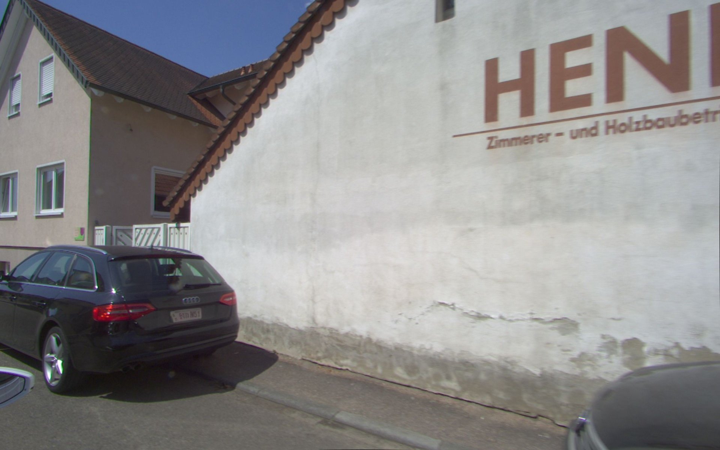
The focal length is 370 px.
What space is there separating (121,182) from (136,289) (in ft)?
22.9

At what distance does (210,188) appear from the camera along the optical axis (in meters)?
6.03

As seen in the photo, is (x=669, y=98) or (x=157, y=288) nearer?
(x=669, y=98)

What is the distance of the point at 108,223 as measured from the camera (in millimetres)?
9690

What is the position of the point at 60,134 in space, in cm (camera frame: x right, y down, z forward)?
(-837, -263, 1027)

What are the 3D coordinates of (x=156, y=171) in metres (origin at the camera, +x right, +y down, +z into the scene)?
(-6.01, -1.71, 10.83)

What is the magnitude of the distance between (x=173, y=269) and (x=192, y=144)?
8.15 metres

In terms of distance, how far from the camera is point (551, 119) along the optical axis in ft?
10.6

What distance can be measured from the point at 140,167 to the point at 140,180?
0.37 m

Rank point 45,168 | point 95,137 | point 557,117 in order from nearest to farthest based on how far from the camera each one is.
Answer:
point 557,117 → point 95,137 → point 45,168

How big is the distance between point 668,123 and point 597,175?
1.84ft

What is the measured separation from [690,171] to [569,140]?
845mm

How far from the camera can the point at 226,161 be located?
578 centimetres

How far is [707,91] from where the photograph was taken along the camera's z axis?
2.67 meters

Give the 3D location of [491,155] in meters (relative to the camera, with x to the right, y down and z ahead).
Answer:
(1.24, -0.70, 3.50)

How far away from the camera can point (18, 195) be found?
12191 mm

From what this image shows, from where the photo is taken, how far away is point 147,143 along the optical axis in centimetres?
1052

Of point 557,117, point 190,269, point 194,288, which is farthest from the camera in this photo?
point 190,269

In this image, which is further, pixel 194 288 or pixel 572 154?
pixel 194 288

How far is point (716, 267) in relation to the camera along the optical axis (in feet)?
8.53

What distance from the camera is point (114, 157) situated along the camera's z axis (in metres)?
9.82

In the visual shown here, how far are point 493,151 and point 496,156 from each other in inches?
2.0

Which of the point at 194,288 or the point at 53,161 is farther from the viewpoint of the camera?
the point at 53,161
